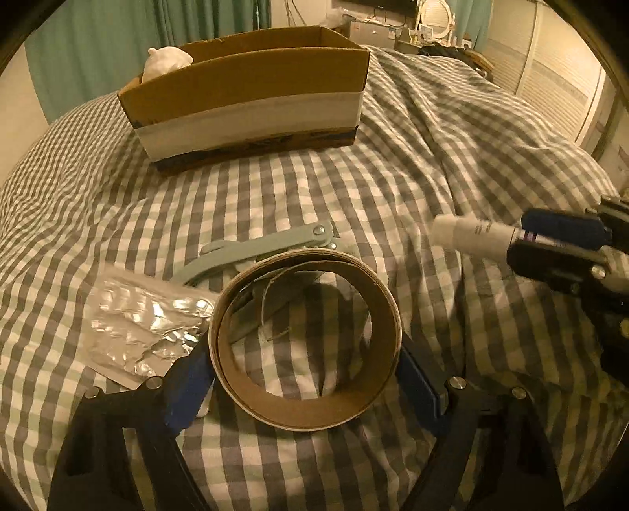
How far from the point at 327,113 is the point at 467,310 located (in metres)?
0.201

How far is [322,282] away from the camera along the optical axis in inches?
5.47

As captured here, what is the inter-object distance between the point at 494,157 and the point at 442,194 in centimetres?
7.6

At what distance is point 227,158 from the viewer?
0.688ft

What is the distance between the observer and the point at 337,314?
0.441 feet

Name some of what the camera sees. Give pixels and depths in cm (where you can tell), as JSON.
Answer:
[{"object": "foil blister pack", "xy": [145, 326], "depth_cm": 11.2}, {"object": "cardboard tape ring", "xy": [307, 338]}]

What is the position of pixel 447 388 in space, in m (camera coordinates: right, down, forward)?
(0.050, 0.042, 0.068)

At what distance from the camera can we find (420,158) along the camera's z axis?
7.89 inches

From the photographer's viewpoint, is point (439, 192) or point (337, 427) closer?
point (337, 427)

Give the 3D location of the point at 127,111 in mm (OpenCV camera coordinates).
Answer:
(-157, -138, 134)

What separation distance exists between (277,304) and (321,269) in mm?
33

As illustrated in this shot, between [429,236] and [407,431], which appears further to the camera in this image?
[429,236]

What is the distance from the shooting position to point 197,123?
6.71 inches

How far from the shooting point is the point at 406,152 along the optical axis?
195 millimetres

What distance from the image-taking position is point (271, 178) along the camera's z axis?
186mm

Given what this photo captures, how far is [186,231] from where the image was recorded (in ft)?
0.533

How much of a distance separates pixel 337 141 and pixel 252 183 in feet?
0.352

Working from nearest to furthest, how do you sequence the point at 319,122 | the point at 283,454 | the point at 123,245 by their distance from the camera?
1. the point at 283,454
2. the point at 123,245
3. the point at 319,122
